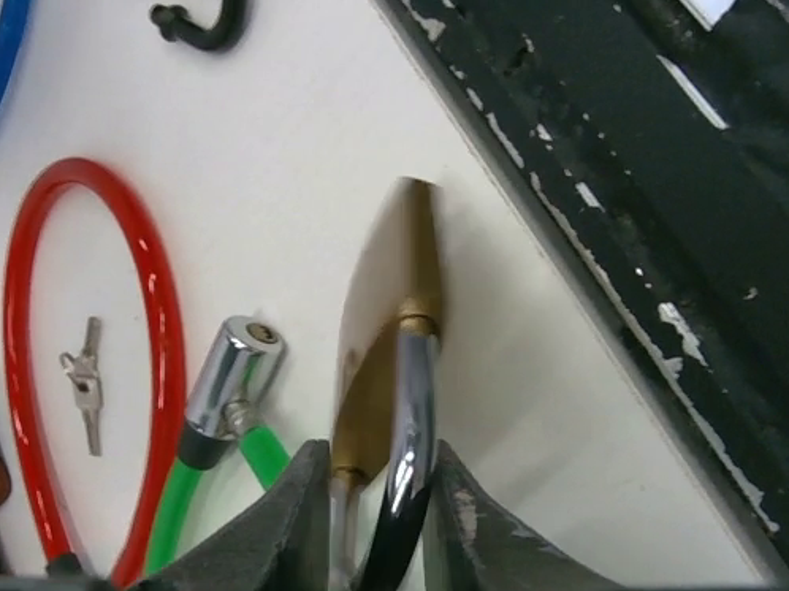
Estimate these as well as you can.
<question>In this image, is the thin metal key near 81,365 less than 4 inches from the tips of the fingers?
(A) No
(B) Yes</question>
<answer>(A) No</answer>
